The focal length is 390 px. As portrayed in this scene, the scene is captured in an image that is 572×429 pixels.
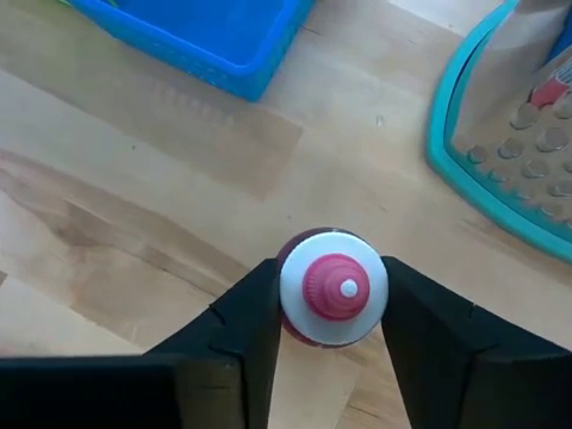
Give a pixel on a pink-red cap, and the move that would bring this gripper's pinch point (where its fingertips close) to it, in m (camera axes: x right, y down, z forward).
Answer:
(333, 292), offset (-0.004, 0.000, -0.019)

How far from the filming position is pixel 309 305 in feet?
0.306

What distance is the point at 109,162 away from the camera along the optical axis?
20.0 cm

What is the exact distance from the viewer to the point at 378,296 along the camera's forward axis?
3.65 inches

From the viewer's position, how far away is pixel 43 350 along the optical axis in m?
0.185

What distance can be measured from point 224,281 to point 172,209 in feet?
0.147

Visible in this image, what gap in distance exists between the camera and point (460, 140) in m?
0.172

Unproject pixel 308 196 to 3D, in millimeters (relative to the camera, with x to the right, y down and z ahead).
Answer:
(11, -9, 193)

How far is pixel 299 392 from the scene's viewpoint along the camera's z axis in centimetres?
17.7

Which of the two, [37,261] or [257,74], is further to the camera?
[37,261]

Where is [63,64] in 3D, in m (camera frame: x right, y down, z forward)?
(-0.119, -0.080, 0.211)

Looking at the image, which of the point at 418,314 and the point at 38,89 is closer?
the point at 418,314

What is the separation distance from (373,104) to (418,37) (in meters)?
0.047

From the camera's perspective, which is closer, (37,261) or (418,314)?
(418,314)

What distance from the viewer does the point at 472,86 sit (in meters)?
0.180

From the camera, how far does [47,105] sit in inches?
8.14

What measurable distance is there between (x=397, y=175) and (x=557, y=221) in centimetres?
7.4

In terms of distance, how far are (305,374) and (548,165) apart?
134 millimetres
